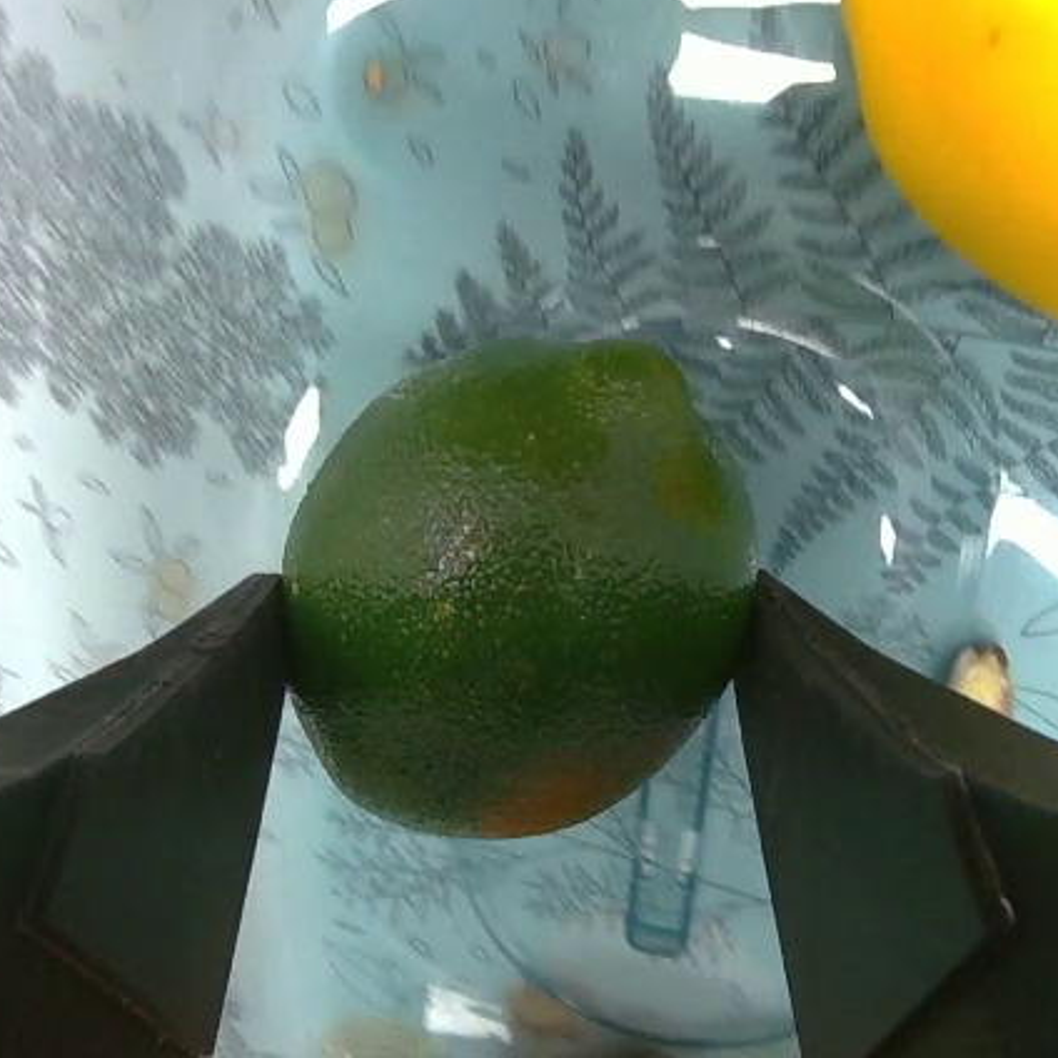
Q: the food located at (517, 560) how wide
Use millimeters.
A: 63 mm
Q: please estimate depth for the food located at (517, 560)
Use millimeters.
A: 116 mm
